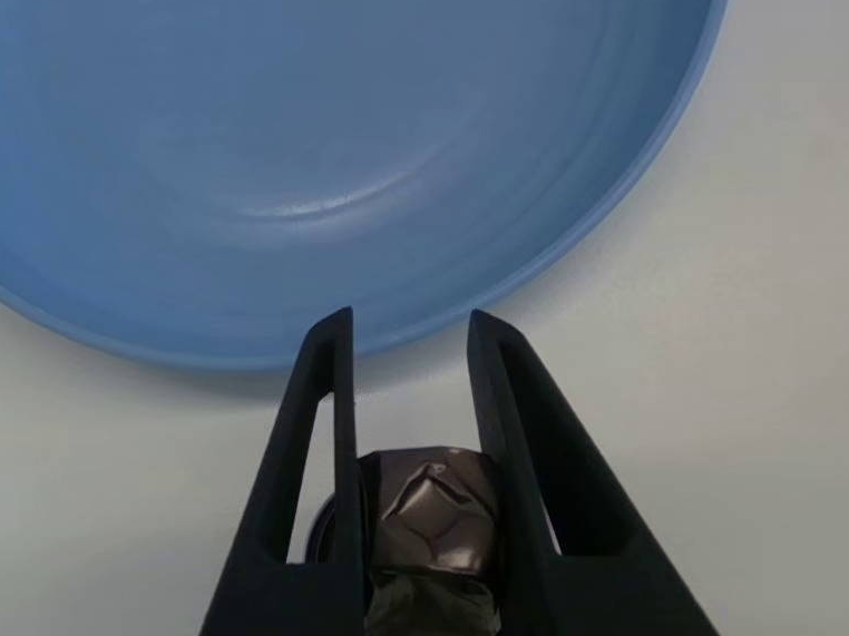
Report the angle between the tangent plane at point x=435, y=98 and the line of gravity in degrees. 89 deg
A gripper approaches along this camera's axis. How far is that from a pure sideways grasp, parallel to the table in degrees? 79 deg
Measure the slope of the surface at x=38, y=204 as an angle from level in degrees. 25 deg
